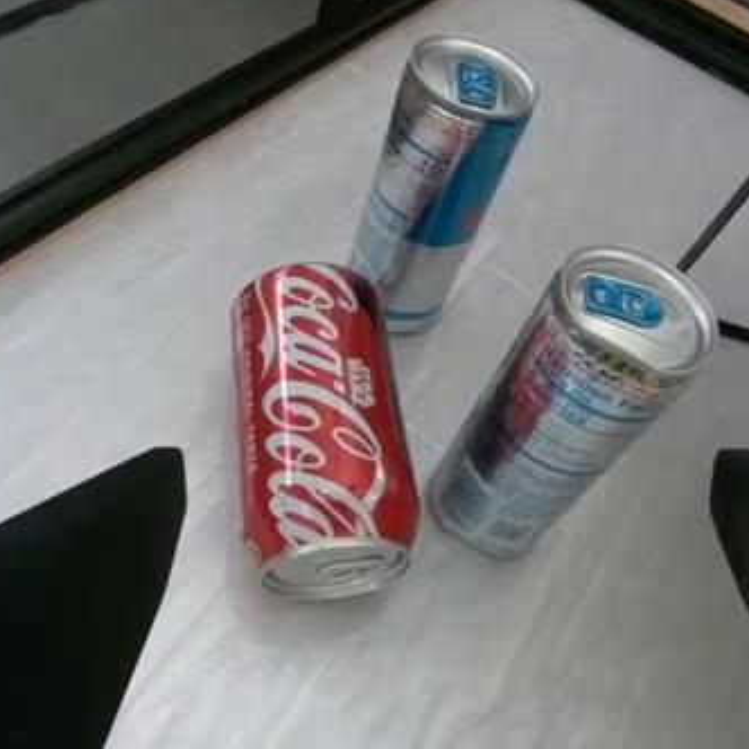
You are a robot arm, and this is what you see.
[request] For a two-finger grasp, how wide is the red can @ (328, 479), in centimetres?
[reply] Approximately 6 centimetres.
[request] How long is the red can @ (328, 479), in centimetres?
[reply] Approximately 13 centimetres.
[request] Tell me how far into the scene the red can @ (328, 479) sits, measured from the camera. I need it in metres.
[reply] Approximately 0.24 metres.
